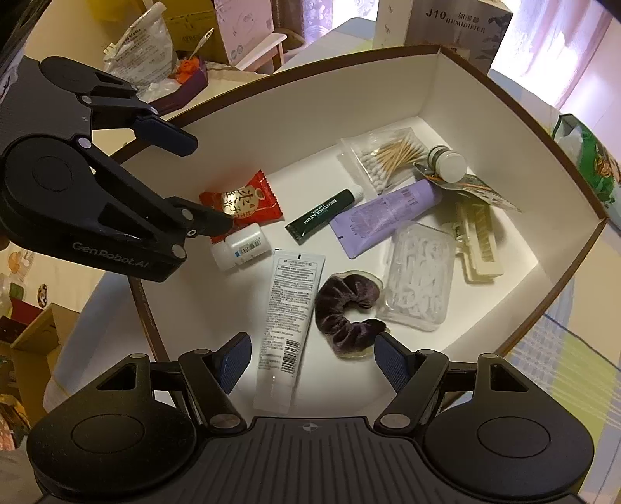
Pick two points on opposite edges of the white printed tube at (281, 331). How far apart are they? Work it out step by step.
Real size ≈ 3.4 cm
Opposite edges: (264, 329), (307, 335)
Apparent size = √((307 − 264)² + (335 − 329)²) = 43 px
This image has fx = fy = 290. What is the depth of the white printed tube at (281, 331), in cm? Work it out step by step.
Distance from the camera = focal length × real size / apparent size = 290 × 3.4 / 43 = 22.9 cm
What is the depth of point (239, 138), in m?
0.229
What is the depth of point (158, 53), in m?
0.667
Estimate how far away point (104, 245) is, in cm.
8.4
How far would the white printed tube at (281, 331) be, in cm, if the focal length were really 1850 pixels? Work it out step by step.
Distance from the camera = focal length × real size / apparent size = 1850 × 3.4 / 43 = 146.3 cm
